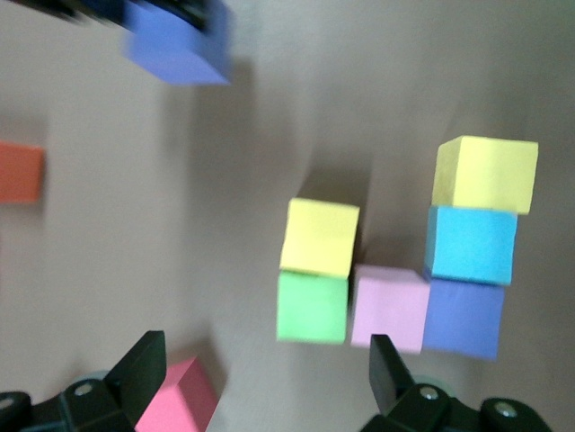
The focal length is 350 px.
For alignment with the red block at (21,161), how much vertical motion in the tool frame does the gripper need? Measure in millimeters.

Estimate: 105 millimeters up.

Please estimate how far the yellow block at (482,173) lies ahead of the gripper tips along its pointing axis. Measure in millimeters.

About 133 millimeters.

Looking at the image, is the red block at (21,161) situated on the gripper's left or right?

Pretty sure it's left.

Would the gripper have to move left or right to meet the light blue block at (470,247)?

Right, I think.

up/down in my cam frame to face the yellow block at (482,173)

Up, as the camera sees it.

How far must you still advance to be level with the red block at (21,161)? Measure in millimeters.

That'd be 200 millimeters.

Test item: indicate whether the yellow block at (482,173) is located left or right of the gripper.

Should be right.

